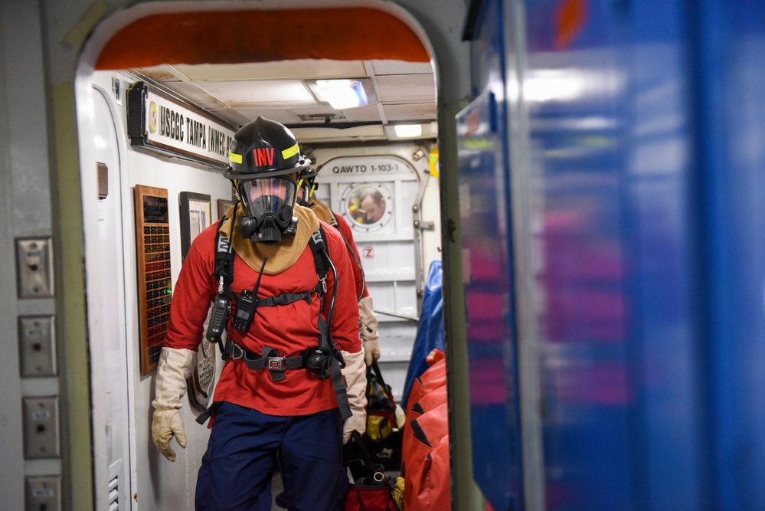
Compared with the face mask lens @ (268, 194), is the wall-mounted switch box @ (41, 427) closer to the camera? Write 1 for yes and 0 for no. 1
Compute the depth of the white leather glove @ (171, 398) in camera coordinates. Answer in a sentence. Measured from the camera, the white leather glove @ (171, 398) is 8.6 feet away.
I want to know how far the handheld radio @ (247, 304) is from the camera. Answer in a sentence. From the viewpoint of this photo, the handheld radio @ (247, 304) is 8.4 feet away.
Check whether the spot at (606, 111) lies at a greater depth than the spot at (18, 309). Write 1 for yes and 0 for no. 0
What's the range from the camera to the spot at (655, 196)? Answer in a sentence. The spot at (655, 196) sits 4.1 feet from the camera.
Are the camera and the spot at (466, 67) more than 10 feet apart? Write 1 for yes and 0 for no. 0
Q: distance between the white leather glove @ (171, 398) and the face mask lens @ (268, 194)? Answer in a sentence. The real-world distance between the white leather glove @ (171, 398) and the face mask lens @ (268, 194) is approximately 2.1 feet.
